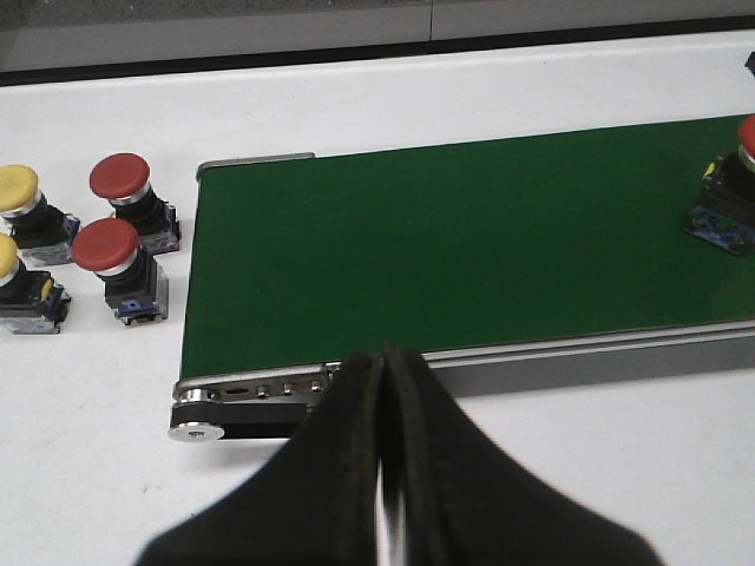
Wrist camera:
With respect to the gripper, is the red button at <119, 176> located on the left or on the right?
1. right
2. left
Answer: 2.
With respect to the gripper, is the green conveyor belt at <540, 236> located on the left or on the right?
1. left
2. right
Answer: 2.
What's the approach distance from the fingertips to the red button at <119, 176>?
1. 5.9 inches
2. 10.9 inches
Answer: 2.
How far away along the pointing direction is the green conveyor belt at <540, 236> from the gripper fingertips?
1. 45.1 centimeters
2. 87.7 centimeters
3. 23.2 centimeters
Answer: 3.
